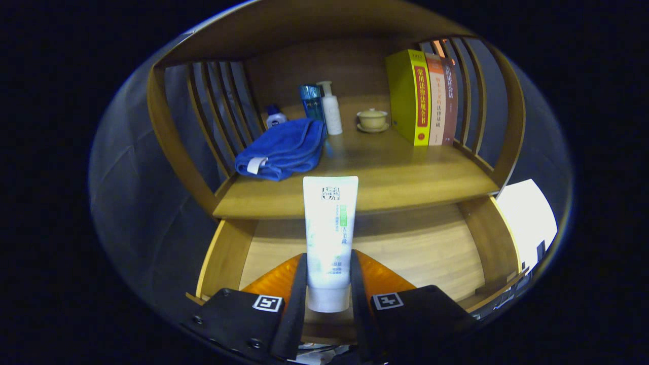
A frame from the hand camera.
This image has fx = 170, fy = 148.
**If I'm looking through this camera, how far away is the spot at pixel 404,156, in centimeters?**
31 centimeters

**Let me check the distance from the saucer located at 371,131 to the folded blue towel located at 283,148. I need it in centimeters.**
24 centimeters

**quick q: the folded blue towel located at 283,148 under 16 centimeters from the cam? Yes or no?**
No

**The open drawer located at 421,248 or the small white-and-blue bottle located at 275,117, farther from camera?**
The small white-and-blue bottle

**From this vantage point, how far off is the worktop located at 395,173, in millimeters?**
268 millimeters

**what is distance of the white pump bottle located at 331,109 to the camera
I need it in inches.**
16 inches

